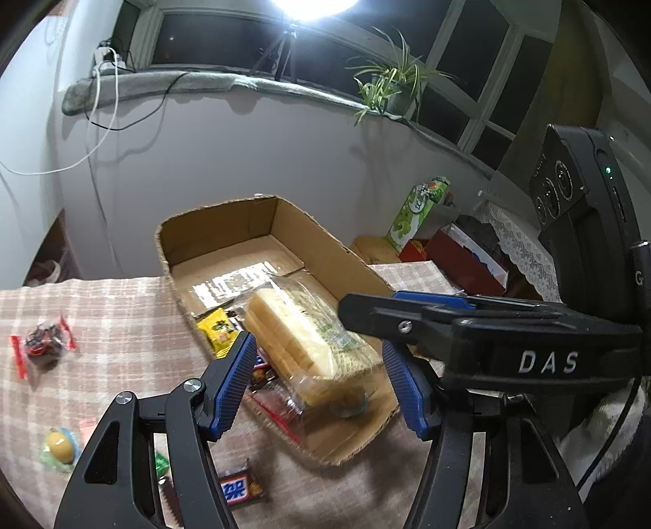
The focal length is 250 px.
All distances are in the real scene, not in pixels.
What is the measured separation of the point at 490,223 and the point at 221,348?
1241mm

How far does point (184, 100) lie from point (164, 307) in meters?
0.450

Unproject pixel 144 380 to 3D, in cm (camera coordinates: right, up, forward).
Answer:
(-14.8, -9.2, 15.6)

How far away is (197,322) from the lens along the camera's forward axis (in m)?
0.209

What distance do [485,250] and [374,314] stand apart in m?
0.904

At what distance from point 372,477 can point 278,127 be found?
639 millimetres

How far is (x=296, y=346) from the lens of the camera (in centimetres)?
15.8

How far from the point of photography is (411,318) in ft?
0.268

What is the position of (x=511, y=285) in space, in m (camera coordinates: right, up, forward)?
(1.016, -0.079, 1.054)

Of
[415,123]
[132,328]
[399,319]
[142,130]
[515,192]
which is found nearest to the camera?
[399,319]

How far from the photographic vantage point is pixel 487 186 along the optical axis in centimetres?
89.8

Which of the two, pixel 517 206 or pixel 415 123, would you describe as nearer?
pixel 415 123

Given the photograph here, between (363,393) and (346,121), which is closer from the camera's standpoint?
(363,393)

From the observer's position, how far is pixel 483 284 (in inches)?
26.37

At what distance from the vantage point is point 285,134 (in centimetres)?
53.2

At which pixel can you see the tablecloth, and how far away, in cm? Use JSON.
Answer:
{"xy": [122, 326], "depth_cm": 17.8}

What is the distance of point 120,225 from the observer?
0.501m

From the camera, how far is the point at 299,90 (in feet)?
1.510
